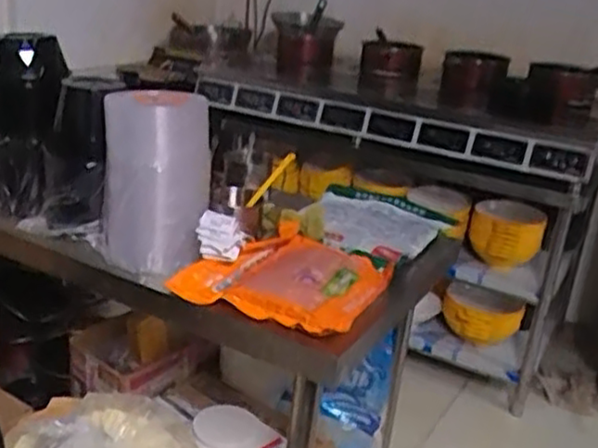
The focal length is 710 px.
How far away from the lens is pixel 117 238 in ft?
4.06

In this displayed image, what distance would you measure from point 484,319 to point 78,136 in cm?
138.1

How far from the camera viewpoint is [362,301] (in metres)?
1.17

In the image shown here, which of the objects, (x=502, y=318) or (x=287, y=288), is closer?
(x=287, y=288)

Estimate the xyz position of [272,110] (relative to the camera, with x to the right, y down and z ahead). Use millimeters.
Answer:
(-90, -380, 2386)

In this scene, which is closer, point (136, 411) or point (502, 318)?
point (136, 411)

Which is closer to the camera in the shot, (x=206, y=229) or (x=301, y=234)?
(x=206, y=229)

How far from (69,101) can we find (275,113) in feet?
3.90

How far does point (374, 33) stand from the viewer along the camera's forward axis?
257.8 centimetres

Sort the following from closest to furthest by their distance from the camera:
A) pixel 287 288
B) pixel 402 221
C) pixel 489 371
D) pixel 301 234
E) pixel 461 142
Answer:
pixel 287 288 < pixel 301 234 < pixel 402 221 < pixel 461 142 < pixel 489 371

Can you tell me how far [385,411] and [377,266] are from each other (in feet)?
1.49

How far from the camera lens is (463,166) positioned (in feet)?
6.64

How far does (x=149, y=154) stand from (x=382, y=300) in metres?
0.45

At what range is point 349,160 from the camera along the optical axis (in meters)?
2.38

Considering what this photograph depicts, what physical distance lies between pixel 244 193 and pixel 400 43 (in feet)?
4.42

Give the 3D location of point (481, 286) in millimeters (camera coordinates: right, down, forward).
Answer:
(535, 184, 2119)

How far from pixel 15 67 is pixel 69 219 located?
32.2 cm

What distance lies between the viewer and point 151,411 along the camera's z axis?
127.5 cm

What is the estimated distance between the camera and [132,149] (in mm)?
1172

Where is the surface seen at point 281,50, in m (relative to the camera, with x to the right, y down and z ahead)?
(-0.070, -0.684, 2.808)

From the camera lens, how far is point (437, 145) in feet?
6.69

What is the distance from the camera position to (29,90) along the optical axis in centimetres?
134.2

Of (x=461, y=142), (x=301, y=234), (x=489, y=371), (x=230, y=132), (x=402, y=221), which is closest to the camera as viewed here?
(x=301, y=234)
